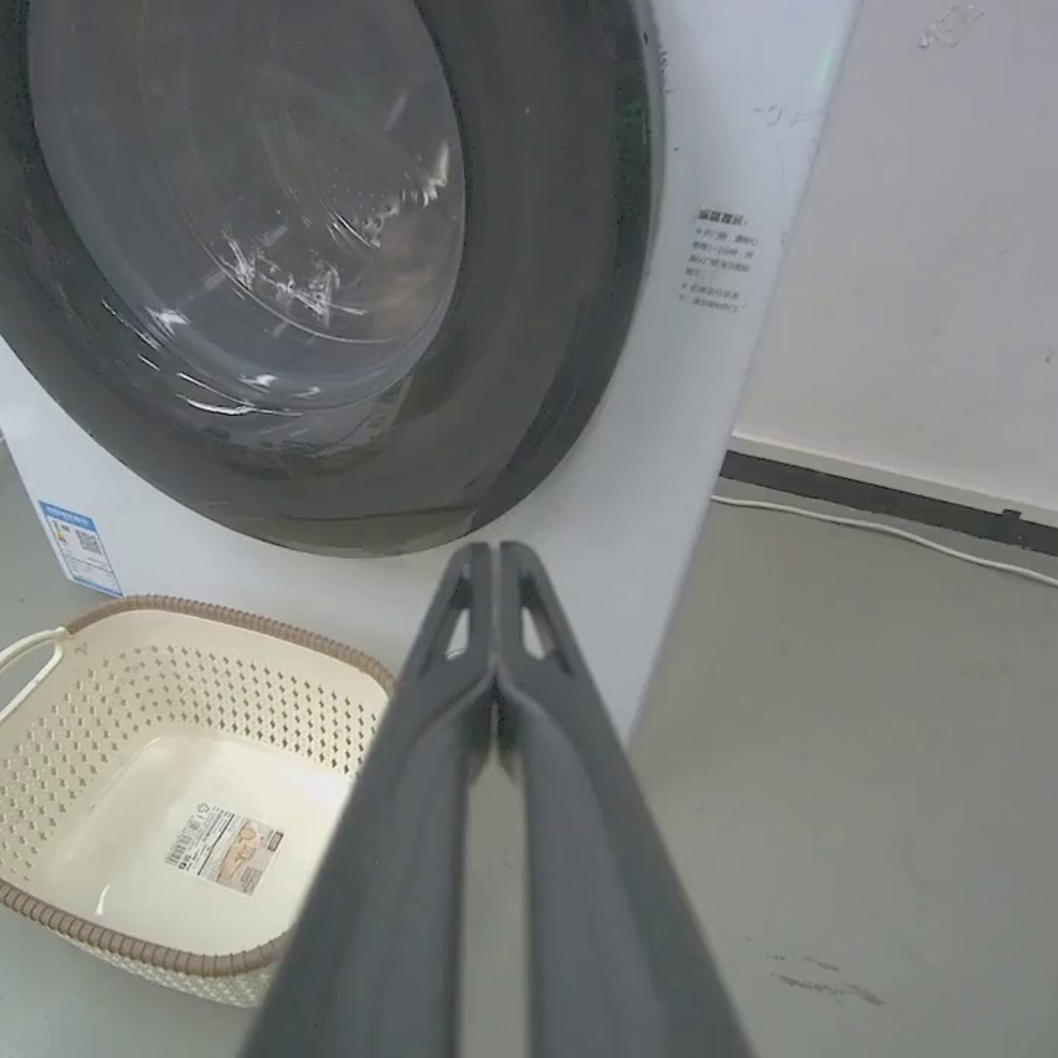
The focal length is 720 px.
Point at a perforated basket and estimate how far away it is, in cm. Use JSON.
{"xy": [131, 810], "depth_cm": 60.3}
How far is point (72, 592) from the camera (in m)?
0.799
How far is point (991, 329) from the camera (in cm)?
78.9
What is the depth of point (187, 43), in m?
0.413
